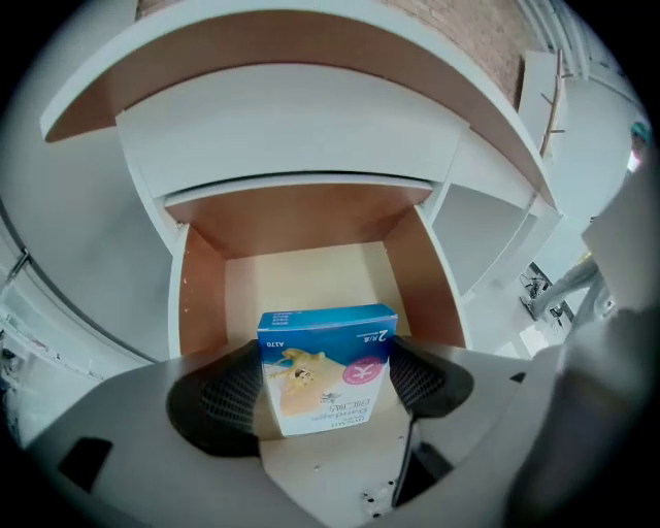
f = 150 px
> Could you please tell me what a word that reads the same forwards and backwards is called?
A palindrome
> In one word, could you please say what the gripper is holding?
Box
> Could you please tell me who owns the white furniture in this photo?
I can't tell who owns the furniture from a photo.
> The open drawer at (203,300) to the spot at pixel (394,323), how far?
18.7 centimetres
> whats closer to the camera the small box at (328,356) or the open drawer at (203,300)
the small box
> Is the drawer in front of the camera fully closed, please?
No, it's open.
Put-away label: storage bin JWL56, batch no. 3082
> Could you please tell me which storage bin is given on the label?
JWL56
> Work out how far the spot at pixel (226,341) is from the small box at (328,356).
17.5 centimetres
